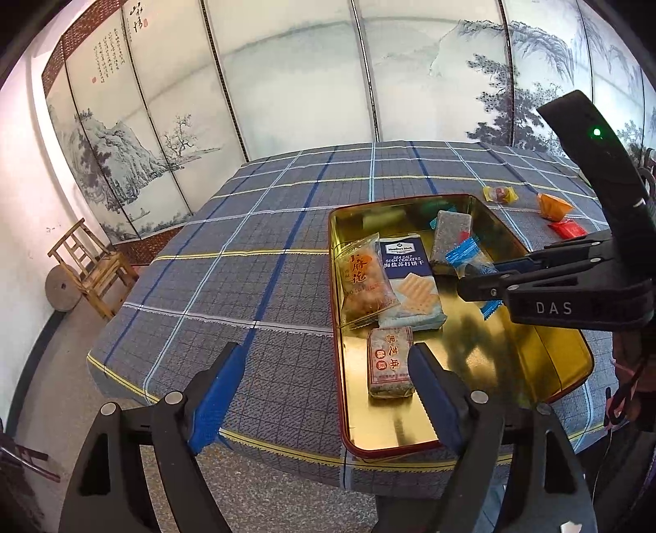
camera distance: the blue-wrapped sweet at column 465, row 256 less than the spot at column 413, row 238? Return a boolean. True
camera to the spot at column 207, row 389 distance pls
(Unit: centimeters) Roughly 7.4 centimeters
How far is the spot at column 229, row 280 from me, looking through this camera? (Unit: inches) Roughly 11.4 inches
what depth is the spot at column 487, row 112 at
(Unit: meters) Roughly 0.571 meters
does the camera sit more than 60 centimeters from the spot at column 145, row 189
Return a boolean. True
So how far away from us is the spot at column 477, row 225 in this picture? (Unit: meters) Roughly 0.252 meters
